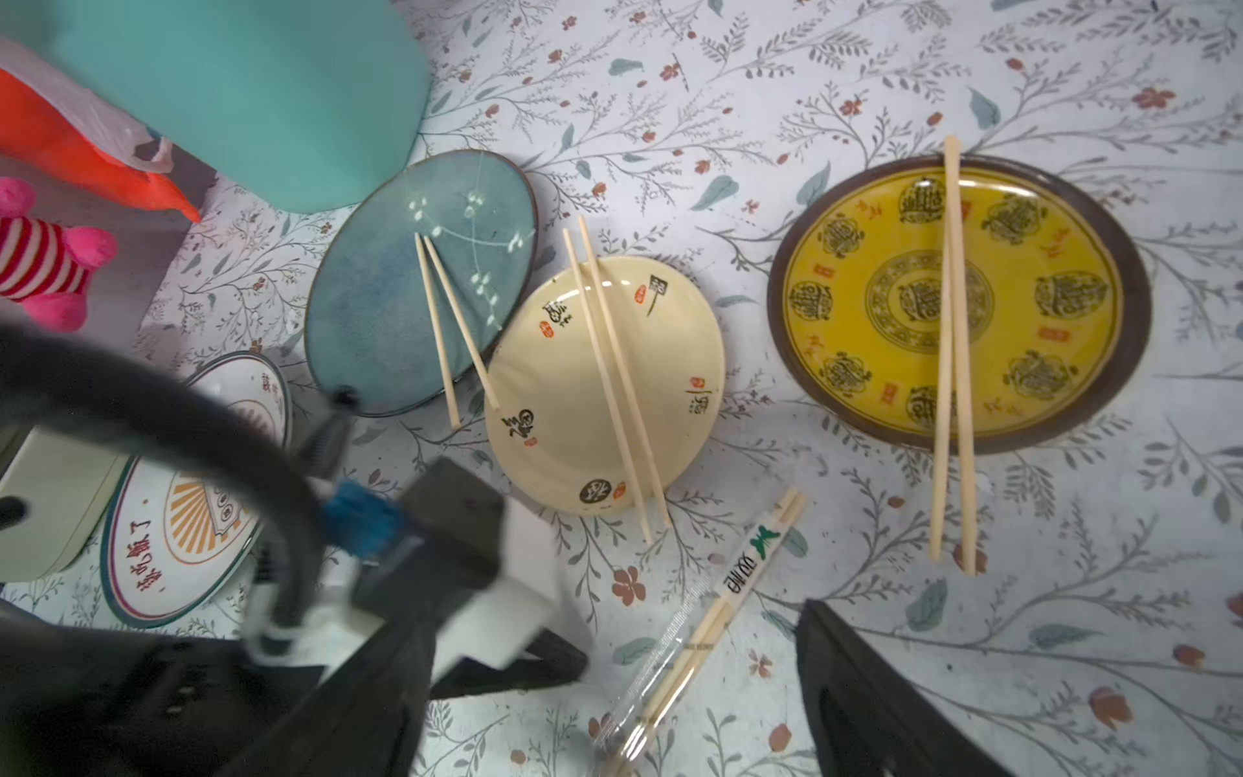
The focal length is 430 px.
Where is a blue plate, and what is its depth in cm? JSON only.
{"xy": [459, 198], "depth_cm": 36.2}
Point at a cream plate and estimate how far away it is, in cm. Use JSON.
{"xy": [550, 430], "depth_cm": 27.1}
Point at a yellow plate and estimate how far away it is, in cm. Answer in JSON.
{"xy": [1059, 298], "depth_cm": 20.2}
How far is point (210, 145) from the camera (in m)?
0.36
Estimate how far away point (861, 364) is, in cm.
22.2
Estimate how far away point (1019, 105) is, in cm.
24.7
